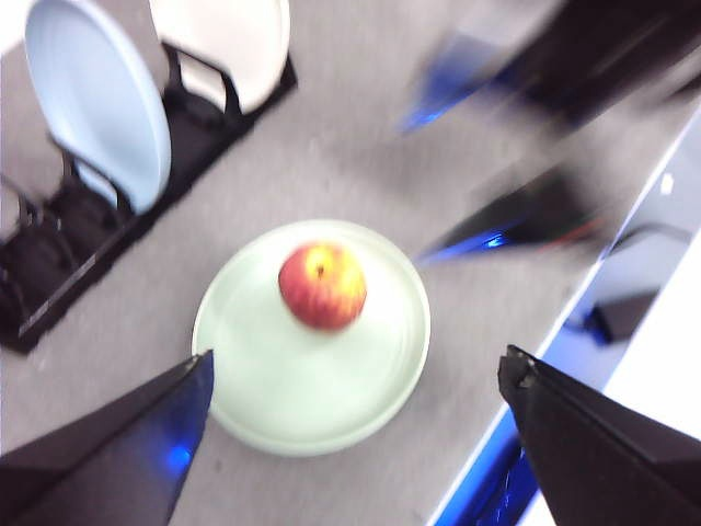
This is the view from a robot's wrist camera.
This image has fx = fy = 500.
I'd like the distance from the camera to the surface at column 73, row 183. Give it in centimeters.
I'd estimate 52.9 centimeters.
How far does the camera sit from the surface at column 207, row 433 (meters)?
That's 0.419 meters.
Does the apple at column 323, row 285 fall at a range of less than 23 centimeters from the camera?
No
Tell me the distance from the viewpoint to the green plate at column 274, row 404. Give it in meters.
Looks like 0.411 meters.
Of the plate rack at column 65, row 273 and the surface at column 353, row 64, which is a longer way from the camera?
The surface at column 353, row 64 is the more distant one.
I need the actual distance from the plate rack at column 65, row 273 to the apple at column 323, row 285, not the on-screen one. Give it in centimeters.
The distance is about 28.7 centimeters.
